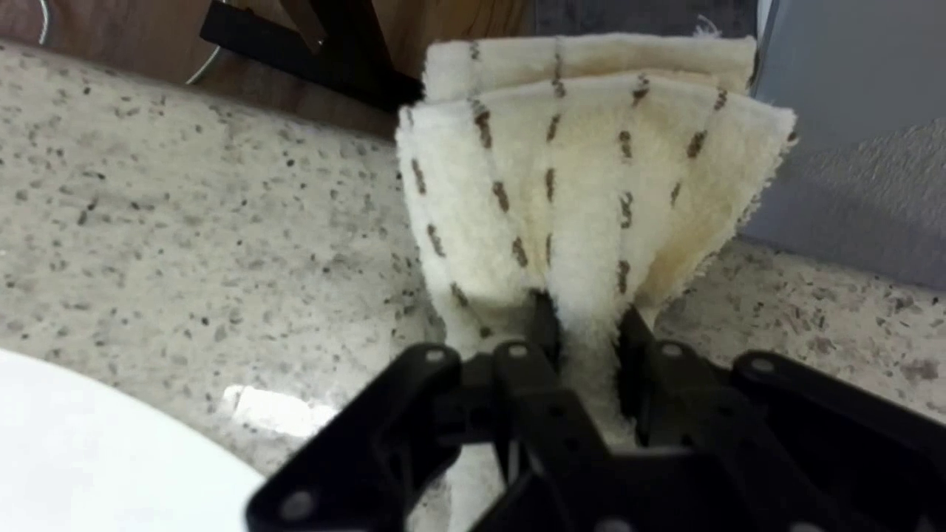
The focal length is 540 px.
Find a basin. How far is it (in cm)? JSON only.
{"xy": [89, 458], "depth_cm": 17.7}
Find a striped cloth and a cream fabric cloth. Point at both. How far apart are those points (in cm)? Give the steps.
Striped cloth: pixel (591, 163), depth ≈ 14.1 cm
Cream fabric cloth: pixel (587, 191), depth ≈ 14.2 cm
Difference across the image ≈ 0.7 cm
Depth difference = 14.2 - 14.1 = 0.1 cm
Distance = √(difference across the image² + depth difference²) = √(0.7² + 0.1²) = 0.7 cm
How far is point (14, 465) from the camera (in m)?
0.177
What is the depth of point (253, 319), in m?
0.178
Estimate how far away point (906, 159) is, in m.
0.428
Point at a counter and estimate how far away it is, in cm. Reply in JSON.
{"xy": [185, 244], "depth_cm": 17.6}
